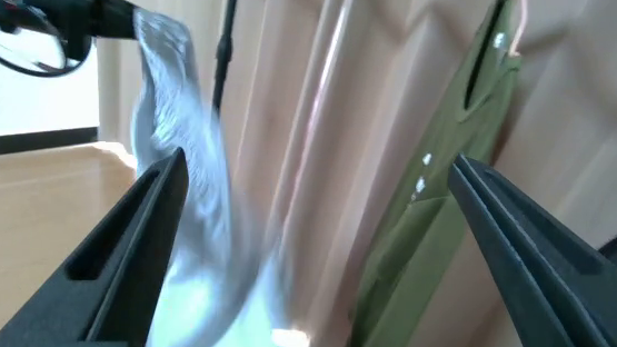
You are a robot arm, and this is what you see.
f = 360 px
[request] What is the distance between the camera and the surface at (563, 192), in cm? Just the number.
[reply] 55.2
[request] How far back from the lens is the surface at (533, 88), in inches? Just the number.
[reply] 21.4
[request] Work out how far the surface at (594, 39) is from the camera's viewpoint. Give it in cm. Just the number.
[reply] 49.1
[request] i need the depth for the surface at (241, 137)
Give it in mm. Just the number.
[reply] 1016
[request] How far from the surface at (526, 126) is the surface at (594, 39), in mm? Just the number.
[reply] 135
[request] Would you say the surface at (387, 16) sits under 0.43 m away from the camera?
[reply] No
